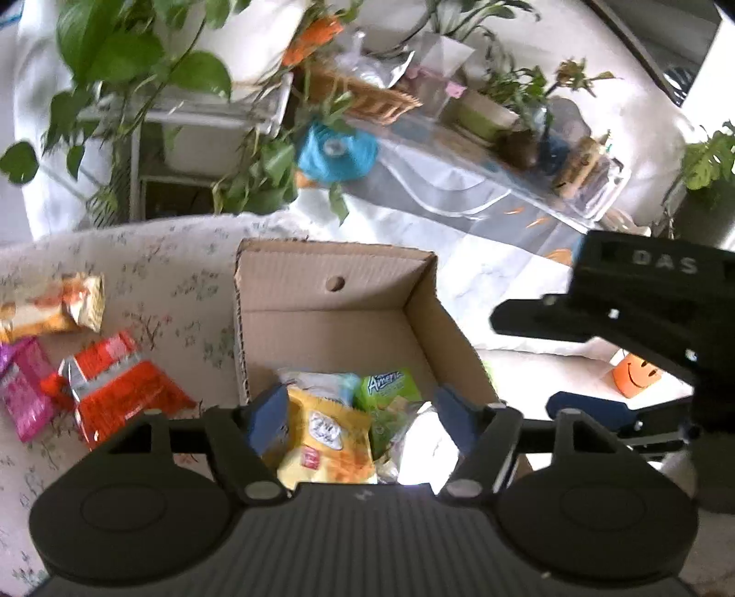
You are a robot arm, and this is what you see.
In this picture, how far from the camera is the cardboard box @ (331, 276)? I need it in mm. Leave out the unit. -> 307
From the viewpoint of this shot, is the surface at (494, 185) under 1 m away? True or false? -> true
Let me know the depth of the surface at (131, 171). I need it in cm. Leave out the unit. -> 46.3
